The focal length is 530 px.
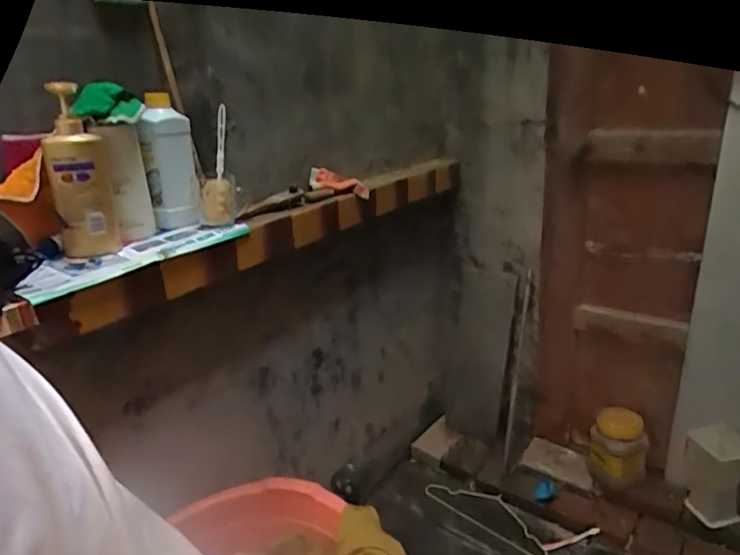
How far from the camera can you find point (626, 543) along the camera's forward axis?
1535 mm

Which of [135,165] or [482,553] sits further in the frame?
[482,553]

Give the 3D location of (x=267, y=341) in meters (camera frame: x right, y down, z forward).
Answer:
(-0.248, 0.156, 1.276)

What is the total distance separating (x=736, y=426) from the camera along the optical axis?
1.478 m

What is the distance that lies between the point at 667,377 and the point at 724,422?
8.51 inches

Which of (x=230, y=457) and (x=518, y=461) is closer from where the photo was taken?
(x=230, y=457)

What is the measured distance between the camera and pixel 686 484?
158.3cm

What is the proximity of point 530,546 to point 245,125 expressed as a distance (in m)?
1.387

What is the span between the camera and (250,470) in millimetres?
1266

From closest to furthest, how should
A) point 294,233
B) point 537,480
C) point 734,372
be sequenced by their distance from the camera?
point 294,233 → point 734,372 → point 537,480

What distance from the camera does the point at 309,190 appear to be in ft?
4.496

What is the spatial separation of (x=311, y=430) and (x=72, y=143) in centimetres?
93.5

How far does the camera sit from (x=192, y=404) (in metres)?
1.057

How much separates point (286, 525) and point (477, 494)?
2.815 feet

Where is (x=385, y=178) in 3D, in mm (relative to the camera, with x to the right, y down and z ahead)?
(45, -293, 1555)

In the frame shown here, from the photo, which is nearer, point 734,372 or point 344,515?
point 344,515

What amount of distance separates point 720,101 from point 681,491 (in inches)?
44.07

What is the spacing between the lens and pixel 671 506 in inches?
62.67

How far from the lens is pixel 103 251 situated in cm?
89.9

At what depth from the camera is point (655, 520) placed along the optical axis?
159.4 cm

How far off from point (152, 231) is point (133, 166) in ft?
0.422

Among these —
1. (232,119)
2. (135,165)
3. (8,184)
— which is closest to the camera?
(8,184)

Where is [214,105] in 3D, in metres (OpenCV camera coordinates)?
(-0.319, -0.354, 1.078)
